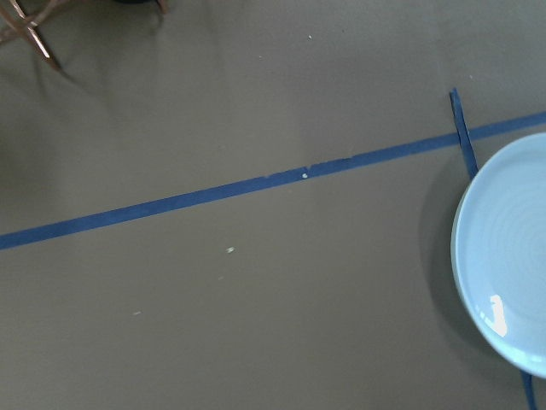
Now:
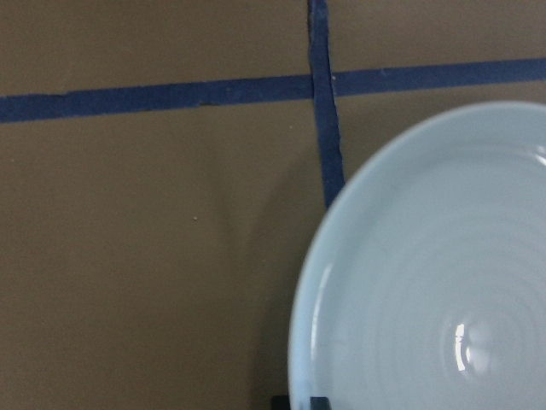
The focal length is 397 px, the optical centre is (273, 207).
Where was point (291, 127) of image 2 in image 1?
[452, 159]
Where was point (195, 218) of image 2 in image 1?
[416, 208]
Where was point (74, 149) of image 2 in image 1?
[359, 182]
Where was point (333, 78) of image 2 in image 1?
[468, 132]
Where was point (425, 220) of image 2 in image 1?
[525, 196]
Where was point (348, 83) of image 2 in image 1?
[475, 133]
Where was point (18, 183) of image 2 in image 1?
[337, 201]
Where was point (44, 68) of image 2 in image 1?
[341, 146]
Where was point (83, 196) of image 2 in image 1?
[366, 203]
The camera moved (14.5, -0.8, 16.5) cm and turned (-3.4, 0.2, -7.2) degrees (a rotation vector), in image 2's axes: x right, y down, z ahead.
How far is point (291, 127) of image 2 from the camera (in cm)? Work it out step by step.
Same point in image 1: (452, 159)
Lens distortion: small
Corrected for the turn = (452, 159) rotated by (3.4, -0.2, 7.2) degrees = (458, 158)
Disparity in x = 458 - 291 = 167 px
Pixels from centre = 458 - 273 = 185 px
Depth = (focal length * move right - pixels from centre * move ahead) / disparity = (397 * 14.5 - 185 * 16.5) / 167 = (5756.5 - 3052.5) / 167 = 2704 / 167 = 16.2 cm
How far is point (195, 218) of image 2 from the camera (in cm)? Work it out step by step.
Same point in image 1: (416, 208)
Lens distortion: small
Corrected for the turn = (416, 208) rotated by (3.4, -0.2, 7.2) degrees = (415, 202)
Disparity in x = 415 - 195 = 220 px
Pixels from centre = 415 - 273 = 142 px
Depth = (focal length * move right - pixels from centre * move ahead) / disparity = (397 * 14.5 - 142 * 16.5) / 220 = (5756.5 - 2343) / 220 = 3413.5 / 220 = 15.5 cm
